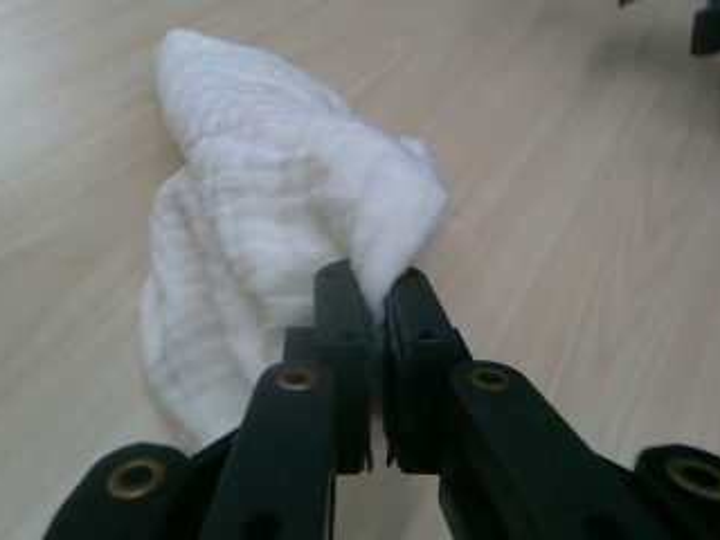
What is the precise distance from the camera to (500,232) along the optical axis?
21.8cm

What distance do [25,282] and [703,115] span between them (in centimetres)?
37.5

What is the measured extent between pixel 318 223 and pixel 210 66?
0.353 feet

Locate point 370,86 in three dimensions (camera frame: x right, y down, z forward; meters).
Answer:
(0.005, -0.094, 0.251)

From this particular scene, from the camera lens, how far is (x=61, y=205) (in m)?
0.170

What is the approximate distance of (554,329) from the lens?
19.7 centimetres

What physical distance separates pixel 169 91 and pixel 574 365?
0.188 m

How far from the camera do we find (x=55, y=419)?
0.133m

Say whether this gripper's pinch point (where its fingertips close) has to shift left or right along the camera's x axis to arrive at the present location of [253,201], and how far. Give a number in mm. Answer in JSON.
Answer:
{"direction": "left", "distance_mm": 29}

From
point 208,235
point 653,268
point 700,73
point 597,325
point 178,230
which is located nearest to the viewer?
point 208,235

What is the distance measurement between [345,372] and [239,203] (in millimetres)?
69

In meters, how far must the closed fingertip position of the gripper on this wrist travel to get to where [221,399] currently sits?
0.049

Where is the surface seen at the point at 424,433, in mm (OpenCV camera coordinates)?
(10, 26, 78)

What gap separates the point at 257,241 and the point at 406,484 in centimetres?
8.8

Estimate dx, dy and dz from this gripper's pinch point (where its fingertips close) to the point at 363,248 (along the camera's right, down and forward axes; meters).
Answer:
(0.000, -0.011, -0.012)

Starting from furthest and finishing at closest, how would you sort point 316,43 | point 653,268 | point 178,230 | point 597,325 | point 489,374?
point 316,43, point 653,268, point 597,325, point 178,230, point 489,374

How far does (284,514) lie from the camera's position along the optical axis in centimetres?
4.9

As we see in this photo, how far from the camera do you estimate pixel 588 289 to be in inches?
8.38

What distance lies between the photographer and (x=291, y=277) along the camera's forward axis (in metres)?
0.109

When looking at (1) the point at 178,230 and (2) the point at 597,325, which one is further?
(2) the point at 597,325

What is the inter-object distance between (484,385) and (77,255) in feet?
0.488

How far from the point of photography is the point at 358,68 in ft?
0.842

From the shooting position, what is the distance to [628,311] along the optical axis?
21.2 cm

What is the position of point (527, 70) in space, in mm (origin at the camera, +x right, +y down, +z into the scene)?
(98, -118, 297)

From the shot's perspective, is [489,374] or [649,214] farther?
[649,214]

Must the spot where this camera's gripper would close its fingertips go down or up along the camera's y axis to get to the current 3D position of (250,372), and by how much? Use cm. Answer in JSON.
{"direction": "down", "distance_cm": 1.8}

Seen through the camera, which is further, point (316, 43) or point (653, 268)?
point (316, 43)
